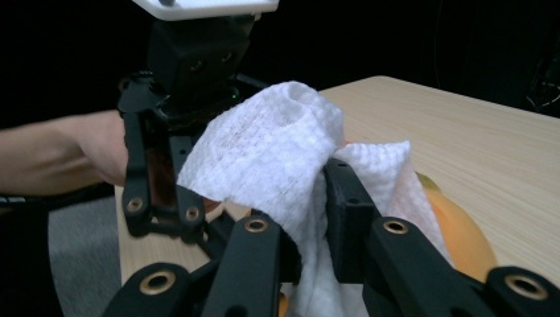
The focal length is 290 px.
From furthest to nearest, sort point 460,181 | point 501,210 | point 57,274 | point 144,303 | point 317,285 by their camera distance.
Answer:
point 57,274 → point 460,181 → point 501,210 → point 317,285 → point 144,303

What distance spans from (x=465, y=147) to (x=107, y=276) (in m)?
1.242

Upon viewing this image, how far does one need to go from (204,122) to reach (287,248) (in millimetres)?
102

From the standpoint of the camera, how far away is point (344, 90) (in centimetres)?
62.8

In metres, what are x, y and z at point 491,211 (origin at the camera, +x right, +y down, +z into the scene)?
(0.206, 0.052, 0.276)

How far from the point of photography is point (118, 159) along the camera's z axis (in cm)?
22.0

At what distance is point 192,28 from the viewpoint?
0.142 metres

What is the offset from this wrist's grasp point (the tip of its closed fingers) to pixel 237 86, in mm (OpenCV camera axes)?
(-37, -54, 76)

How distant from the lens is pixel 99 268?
44.27 inches

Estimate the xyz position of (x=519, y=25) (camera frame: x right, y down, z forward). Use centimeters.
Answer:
(109.6, -60.6, 130.4)

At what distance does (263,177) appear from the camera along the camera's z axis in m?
0.080

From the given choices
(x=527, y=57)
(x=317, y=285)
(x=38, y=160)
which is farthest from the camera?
(x=527, y=57)

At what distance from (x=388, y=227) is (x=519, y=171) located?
360 millimetres

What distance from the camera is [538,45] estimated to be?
4.223ft

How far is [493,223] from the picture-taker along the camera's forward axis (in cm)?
26.3

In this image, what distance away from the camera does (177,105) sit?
0.156m

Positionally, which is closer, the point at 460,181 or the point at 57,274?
the point at 460,181

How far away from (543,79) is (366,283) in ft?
6.635

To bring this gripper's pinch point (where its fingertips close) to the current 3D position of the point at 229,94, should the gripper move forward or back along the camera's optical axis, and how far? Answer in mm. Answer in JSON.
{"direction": "forward", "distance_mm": 68}

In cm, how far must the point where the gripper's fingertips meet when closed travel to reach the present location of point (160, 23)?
9.8

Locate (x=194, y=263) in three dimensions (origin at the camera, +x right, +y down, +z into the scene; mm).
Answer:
(-76, 95, 258)

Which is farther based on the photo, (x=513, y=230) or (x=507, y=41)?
(x=507, y=41)

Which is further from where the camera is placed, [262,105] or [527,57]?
[527,57]

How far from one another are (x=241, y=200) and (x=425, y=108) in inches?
20.00

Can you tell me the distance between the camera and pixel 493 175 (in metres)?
0.325

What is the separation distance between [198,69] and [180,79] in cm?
1.2

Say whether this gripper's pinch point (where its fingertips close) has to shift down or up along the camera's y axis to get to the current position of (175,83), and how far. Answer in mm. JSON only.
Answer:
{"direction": "up", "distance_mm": 45}
